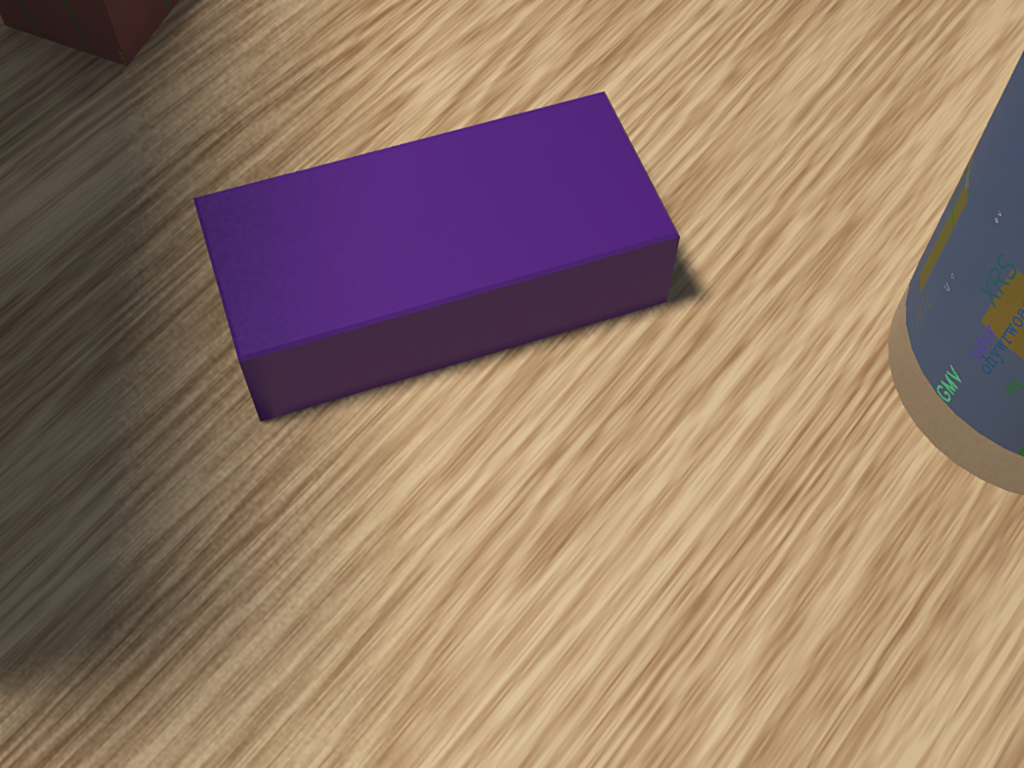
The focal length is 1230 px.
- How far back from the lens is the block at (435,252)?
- About 0.27 m
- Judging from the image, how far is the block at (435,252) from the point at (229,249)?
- About 0.04 m
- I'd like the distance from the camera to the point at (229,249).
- About 0.27 m
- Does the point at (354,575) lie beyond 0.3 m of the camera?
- No
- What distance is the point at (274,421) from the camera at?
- About 0.28 m
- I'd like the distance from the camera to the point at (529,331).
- About 0.28 m
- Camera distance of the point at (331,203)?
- About 0.27 m
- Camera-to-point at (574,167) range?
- About 0.28 m
